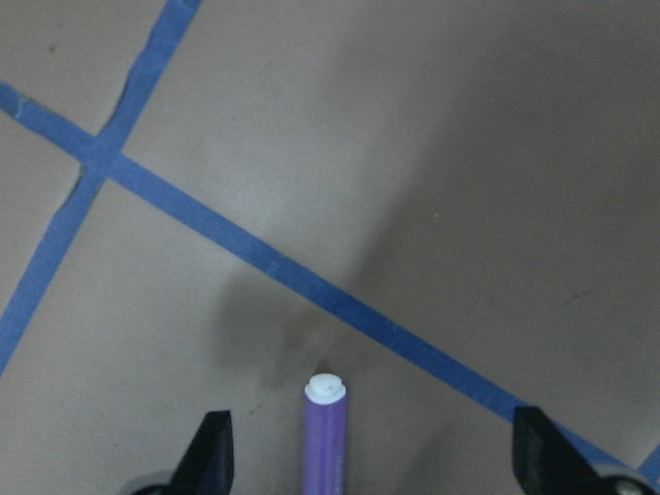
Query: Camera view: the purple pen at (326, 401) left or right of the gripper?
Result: Left.
